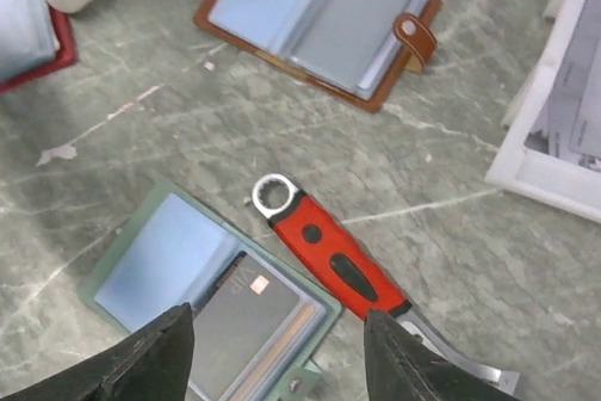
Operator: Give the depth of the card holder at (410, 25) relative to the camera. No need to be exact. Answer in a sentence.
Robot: Measured from the camera, the card holder at (410, 25) is 350 millimetres away.
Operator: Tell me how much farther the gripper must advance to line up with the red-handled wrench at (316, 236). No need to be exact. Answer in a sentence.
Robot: The axial distance from the jaws to the red-handled wrench is 150 millimetres.
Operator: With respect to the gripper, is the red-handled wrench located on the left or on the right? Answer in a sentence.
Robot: In the photo, the red-handled wrench is found to the right of the gripper.
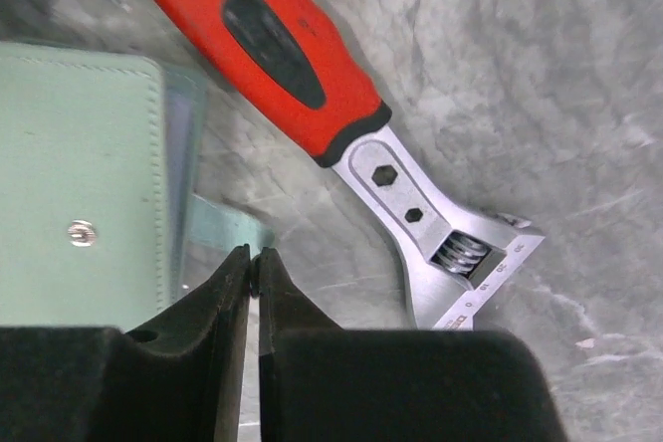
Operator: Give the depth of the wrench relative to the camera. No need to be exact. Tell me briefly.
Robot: Measured from the camera, the wrench is 118 millimetres away.
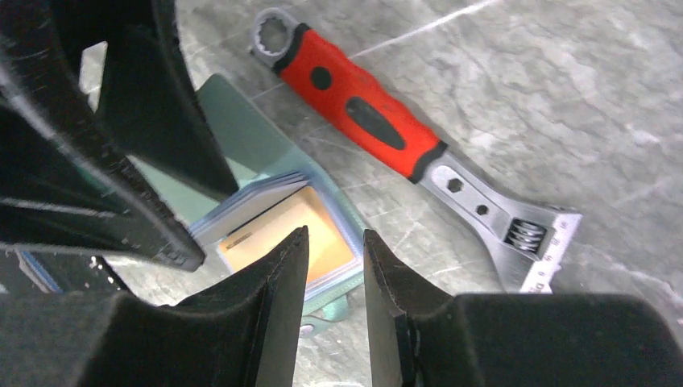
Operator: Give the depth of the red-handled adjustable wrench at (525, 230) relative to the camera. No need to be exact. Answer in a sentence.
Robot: Measured from the camera, the red-handled adjustable wrench at (525, 230) is 192 millimetres away.
